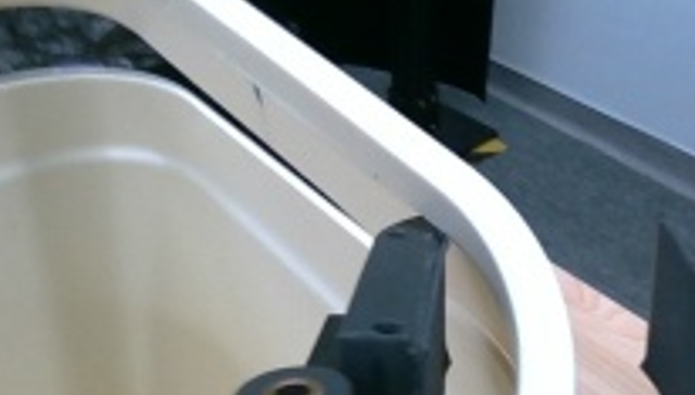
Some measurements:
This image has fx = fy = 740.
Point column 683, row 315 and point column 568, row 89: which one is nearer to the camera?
It looks like point column 683, row 315 is nearer.
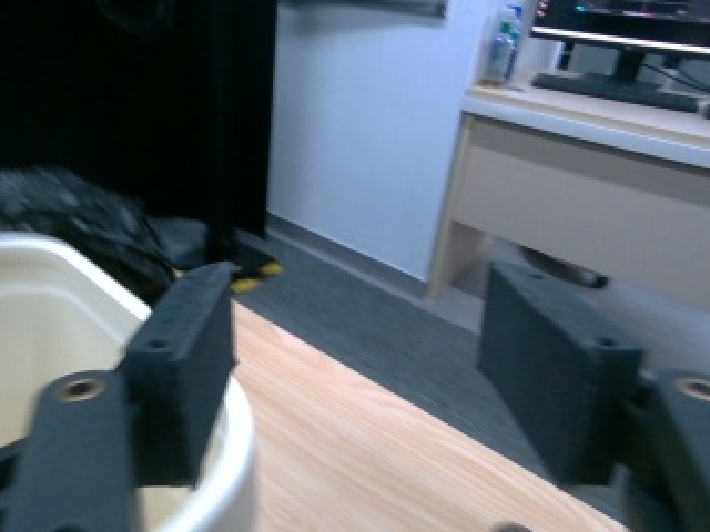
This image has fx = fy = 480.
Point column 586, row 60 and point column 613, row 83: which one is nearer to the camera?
It looks like point column 613, row 83 is nearer.
